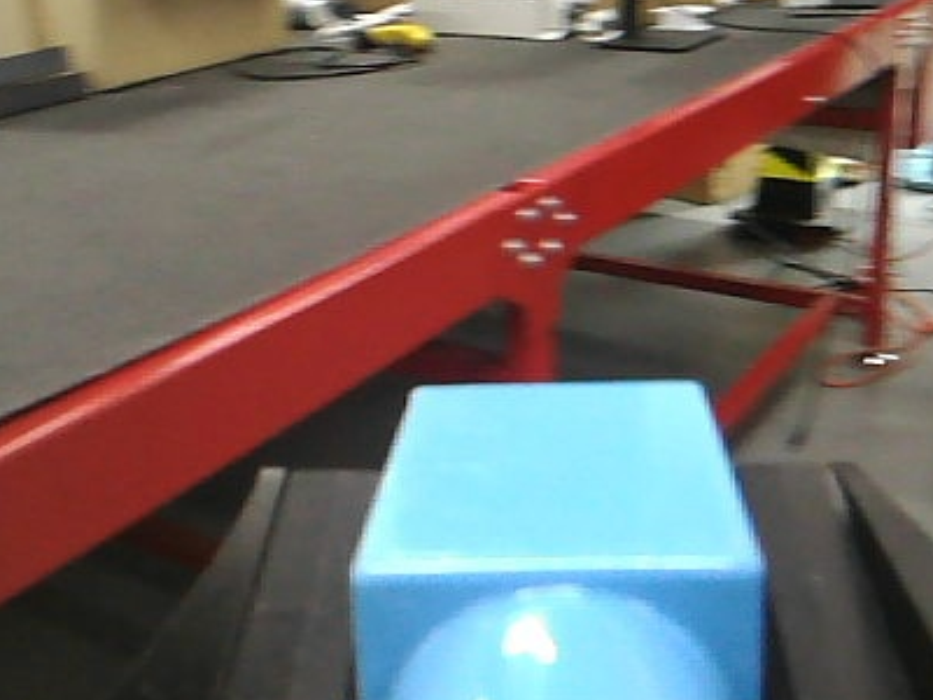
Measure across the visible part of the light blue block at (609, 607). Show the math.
Real span ≈ 3.1 cm
Endpoints: (351, 607), (766, 607)
Span in the image = 766 − 351 = 415 px
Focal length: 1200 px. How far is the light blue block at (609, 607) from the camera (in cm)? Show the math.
Distance = focal length × real span ÷ span in the image = 1200 × 3.1 ÷ 415 = 9.0 cm
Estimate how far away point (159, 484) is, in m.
0.847
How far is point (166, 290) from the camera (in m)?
1.027
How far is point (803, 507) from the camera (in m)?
0.108
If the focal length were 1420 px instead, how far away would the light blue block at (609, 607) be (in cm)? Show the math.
Distance = focal length × real span ÷ span in the image = 1420 × 3.1 ÷ 415 = 10.6 cm
